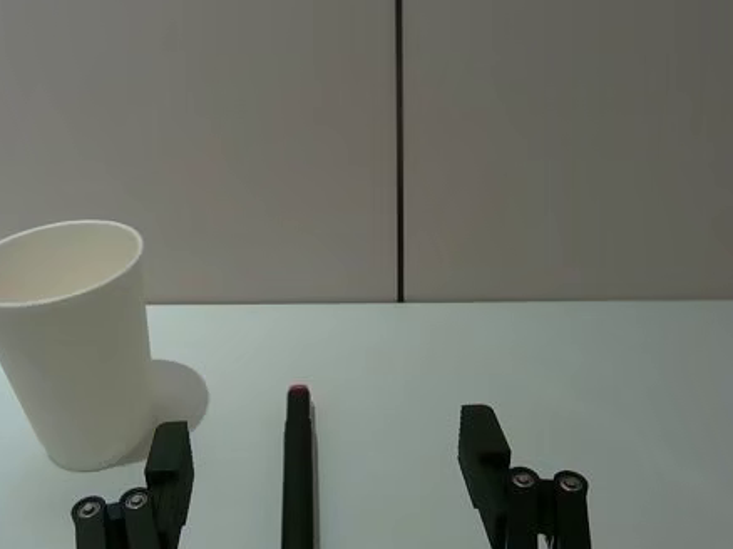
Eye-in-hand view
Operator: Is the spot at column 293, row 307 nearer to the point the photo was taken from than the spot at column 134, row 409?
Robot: No
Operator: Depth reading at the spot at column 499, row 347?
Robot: About 41.0 centimetres
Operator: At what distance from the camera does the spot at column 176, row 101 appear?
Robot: About 39.3 centimetres
